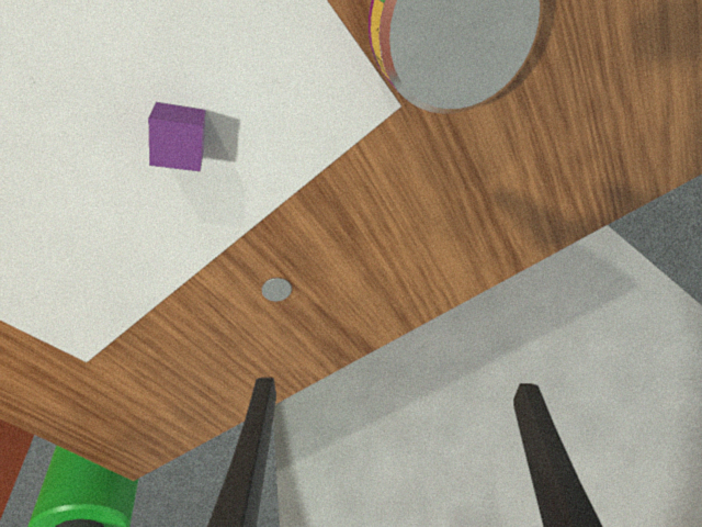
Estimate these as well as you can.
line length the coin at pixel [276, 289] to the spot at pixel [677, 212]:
155.5 cm
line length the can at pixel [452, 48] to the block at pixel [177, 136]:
14.8 cm
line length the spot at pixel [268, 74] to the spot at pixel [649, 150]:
27.5 cm
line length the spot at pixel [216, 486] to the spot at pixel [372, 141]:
196.1 cm
